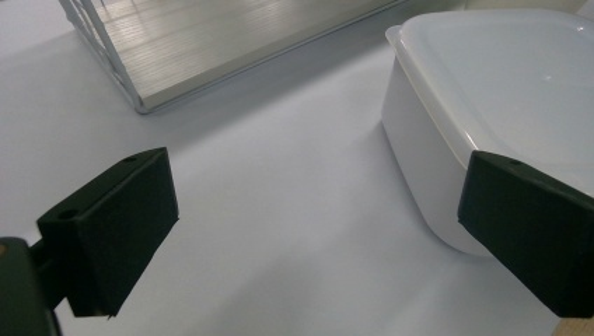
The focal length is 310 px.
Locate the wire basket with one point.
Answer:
(231,48)

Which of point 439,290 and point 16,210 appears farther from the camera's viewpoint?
point 16,210

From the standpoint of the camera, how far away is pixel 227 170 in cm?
18.2

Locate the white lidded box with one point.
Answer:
(505, 90)

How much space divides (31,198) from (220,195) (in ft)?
0.35

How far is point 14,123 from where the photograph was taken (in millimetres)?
203

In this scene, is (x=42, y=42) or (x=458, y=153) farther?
(x=42, y=42)

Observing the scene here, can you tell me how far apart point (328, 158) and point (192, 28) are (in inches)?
6.60

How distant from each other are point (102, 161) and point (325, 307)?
155 mm

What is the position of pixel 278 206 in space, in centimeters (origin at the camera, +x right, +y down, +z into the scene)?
(-1.0, 2.1, 16.7)

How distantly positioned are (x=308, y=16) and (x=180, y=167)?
7.01 inches

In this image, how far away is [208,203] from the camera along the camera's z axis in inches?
6.59

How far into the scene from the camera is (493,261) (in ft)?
0.49

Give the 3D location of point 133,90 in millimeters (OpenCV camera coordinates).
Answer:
(-108, -51, 199)

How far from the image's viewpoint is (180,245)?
153 mm

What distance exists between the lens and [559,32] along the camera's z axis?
16.0cm

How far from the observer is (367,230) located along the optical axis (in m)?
0.16

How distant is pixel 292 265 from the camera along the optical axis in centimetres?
14.7

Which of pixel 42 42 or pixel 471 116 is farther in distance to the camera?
pixel 42 42
